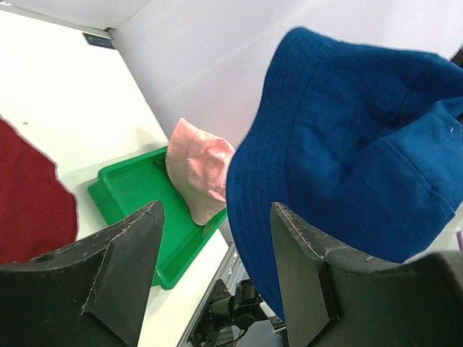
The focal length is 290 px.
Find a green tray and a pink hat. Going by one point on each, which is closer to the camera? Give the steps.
Green tray: pixel (131, 189), depth ≈ 60.3 cm
Pink hat: pixel (199, 163), depth ≈ 69.4 cm
Comparison: 60.3 < 69.4
Answer: green tray
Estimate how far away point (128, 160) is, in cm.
55.1
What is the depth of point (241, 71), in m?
0.78
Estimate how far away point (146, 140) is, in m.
0.74
